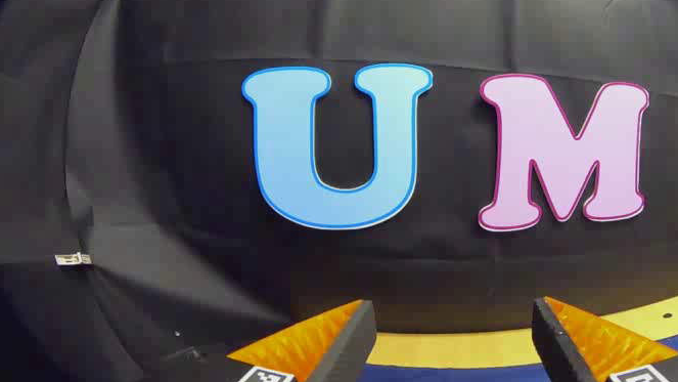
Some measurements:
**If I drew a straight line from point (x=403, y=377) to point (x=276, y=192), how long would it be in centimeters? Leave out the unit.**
43.0

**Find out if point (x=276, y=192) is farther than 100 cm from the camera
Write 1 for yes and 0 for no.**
0

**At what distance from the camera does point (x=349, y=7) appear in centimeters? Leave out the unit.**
47.7

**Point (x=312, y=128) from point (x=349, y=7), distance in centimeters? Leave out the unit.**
24.1

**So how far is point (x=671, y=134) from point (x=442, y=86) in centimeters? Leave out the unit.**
50.5

